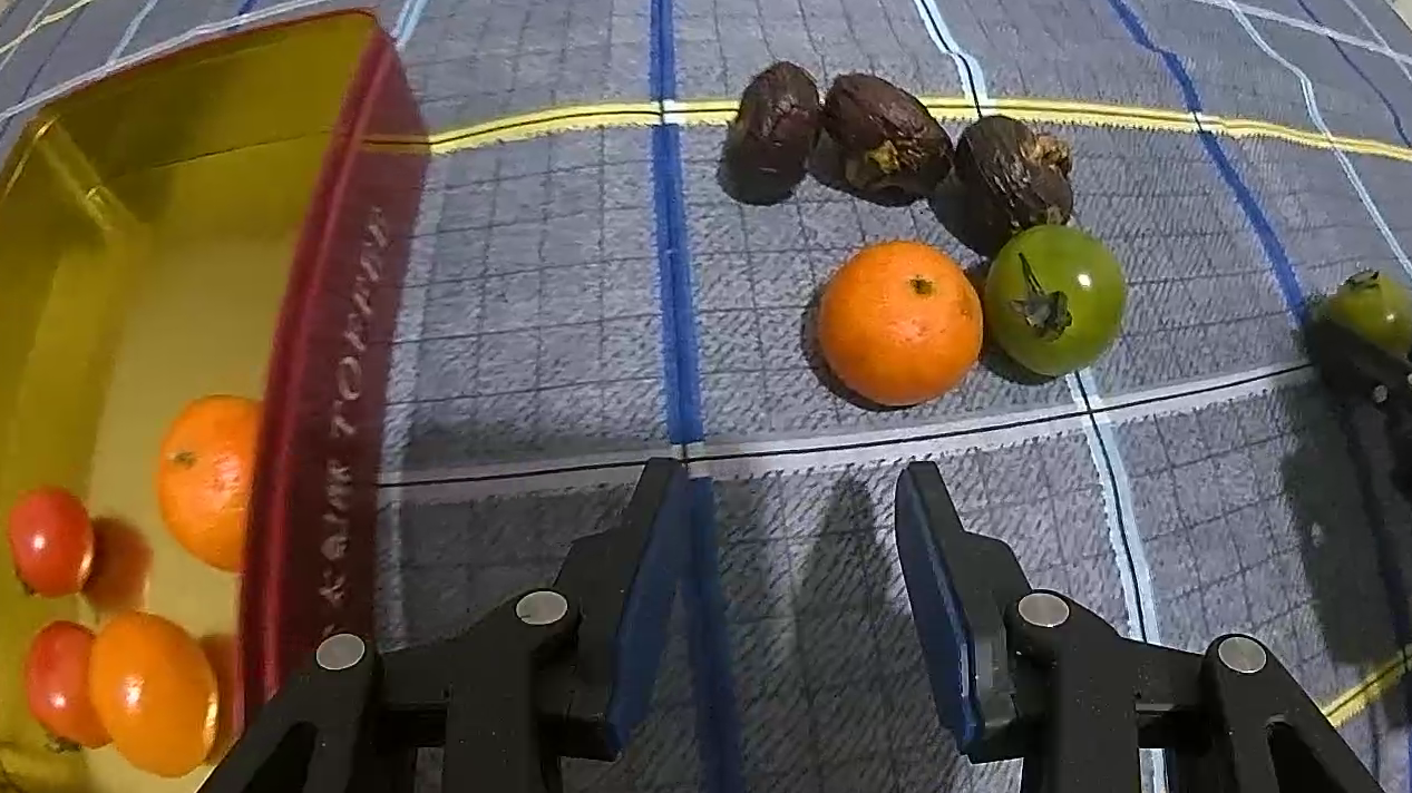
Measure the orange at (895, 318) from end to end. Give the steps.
Physical span ≈ 3.7 cm
Endpoints: (842, 266), (959, 382)
Span in the image = √((959 - 842)² + (382 - 266)²) = 165 px
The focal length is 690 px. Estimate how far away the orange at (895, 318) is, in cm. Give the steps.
Depth = focal length · physical span / span in the image = 690 · 3.7 / 165 = 15.5 cm
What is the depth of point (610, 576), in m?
0.08
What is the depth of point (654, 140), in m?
0.20
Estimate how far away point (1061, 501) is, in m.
0.15
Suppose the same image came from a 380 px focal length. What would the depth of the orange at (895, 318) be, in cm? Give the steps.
Depth = focal length · physical span / span in the image = 380 · 3.7 / 165 = 8.5 cm
